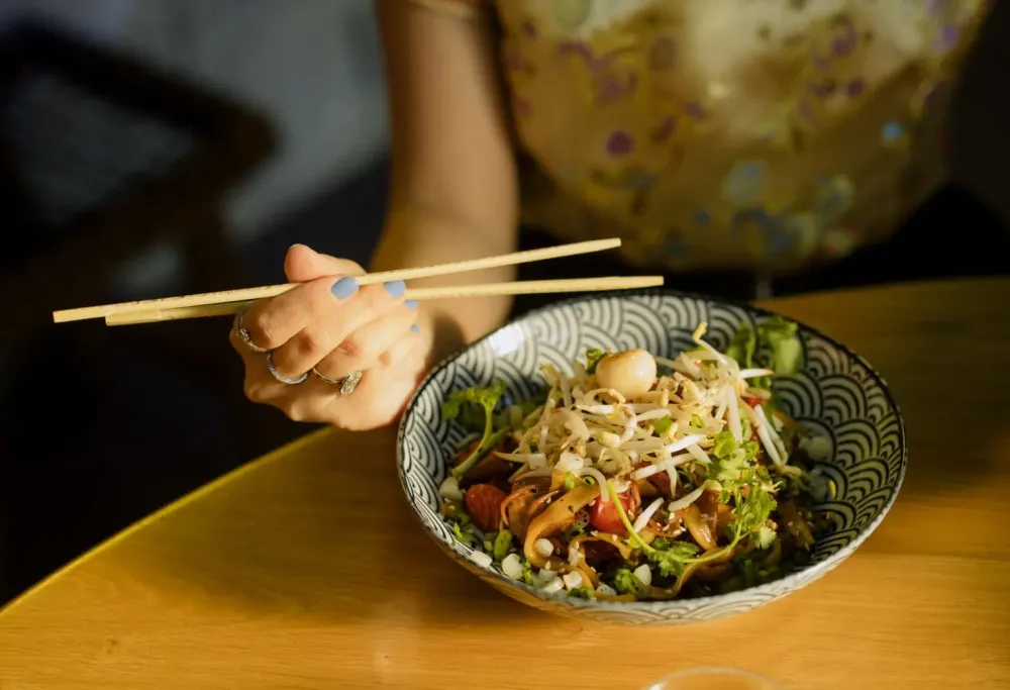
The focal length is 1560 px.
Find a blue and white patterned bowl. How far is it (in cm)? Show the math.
Pixel: (668, 334)
Endpoints: (409, 407), (906, 452)
Size in the image = √((906 − 409)² + (452 − 407)²) = 499 px
Real size ≈ 21.1 cm
Depth = focal length × real size ÷ size in the image = 1560 × 21.1 ÷ 499 = 66.0 cm
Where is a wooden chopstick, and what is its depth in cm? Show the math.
Pixel: (364, 278)
Endpoints: (53, 318), (618, 245)
Size in the image = √((618 − 53)² + (318 − 245)²) = 570 px
Real size ≈ 22.0 cm
Depth = focal length × real size ÷ size in the image = 1560 × 22.0 ÷ 570 = 60.2 cm
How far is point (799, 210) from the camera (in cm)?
84.9
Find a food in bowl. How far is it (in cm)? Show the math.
Pixel: (641, 475)
Endpoints: (441, 496), (829, 451)
Size in the image = √((829 − 441)² + (496 − 451)²) = 391 px
Real size ≈ 15.2 cm
Depth = focal length × real size ÷ size in the image = 1560 × 15.2 ÷ 391 = 60.6 cm
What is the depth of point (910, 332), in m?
0.733
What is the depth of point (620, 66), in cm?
80.6
